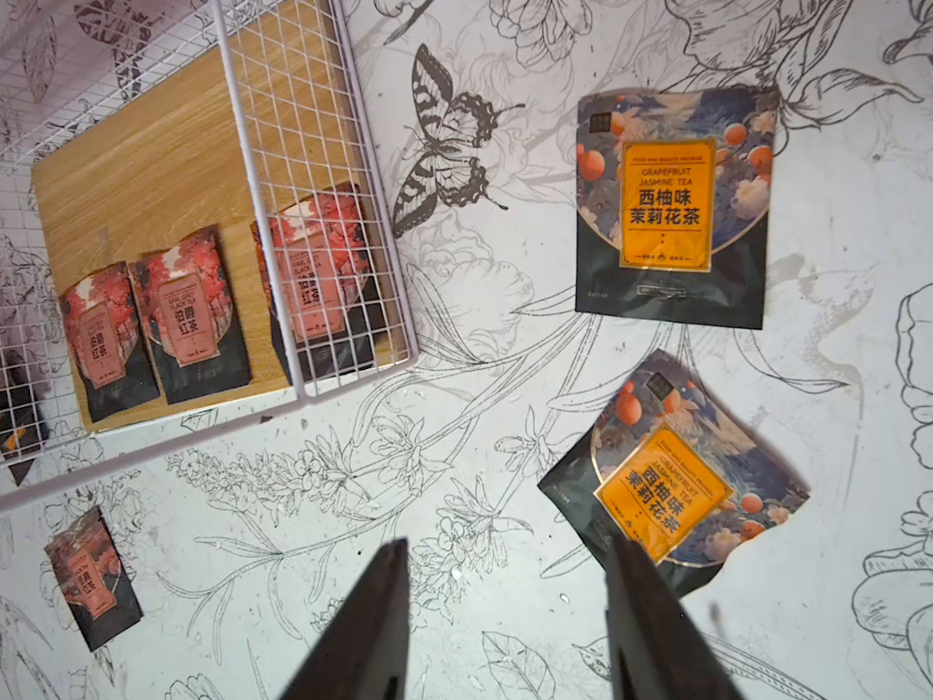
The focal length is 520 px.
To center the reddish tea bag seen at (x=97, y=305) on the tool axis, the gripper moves 28 cm to the left and 9 cm down.
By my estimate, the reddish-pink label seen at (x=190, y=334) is 32 cm from the camera.
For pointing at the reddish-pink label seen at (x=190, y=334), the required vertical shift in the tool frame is down.
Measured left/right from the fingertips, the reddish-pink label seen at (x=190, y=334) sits 20 cm to the left.
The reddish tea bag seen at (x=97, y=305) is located 38 cm from the end effector's fingertips.
